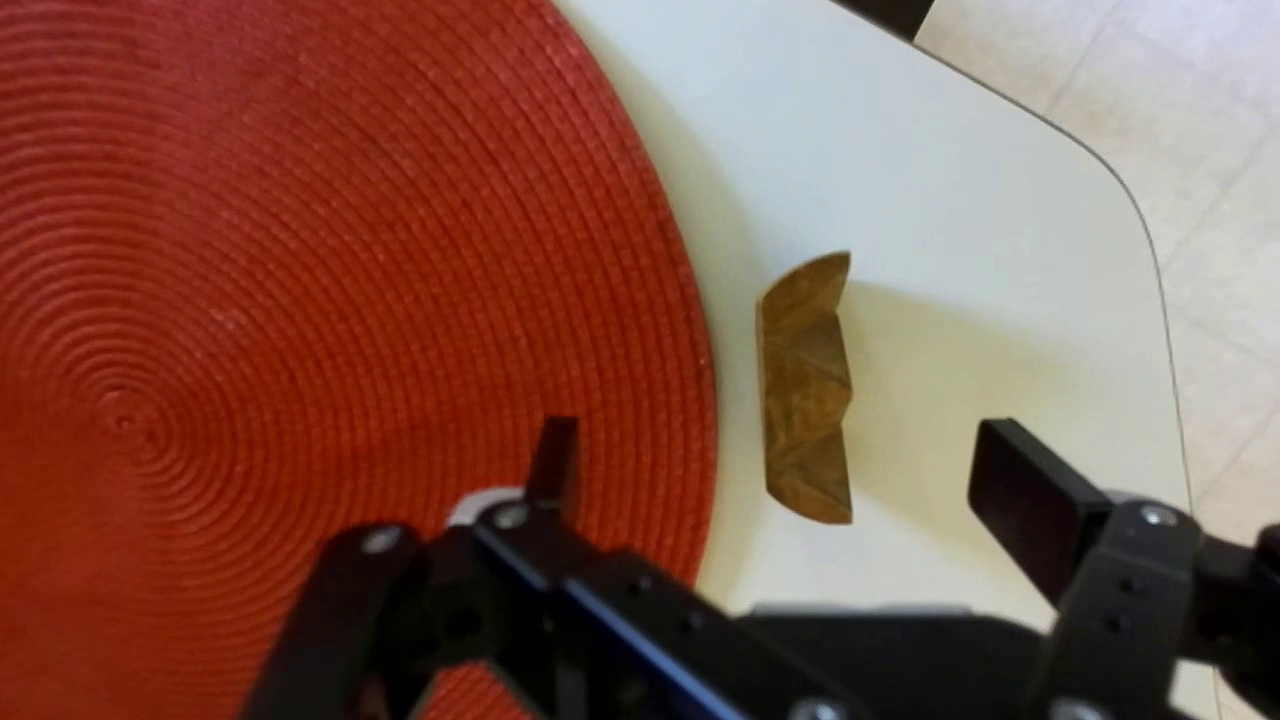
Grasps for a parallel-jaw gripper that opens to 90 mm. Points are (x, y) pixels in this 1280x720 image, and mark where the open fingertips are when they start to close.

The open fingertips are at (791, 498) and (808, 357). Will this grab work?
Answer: No

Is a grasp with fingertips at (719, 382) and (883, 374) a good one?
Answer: Yes

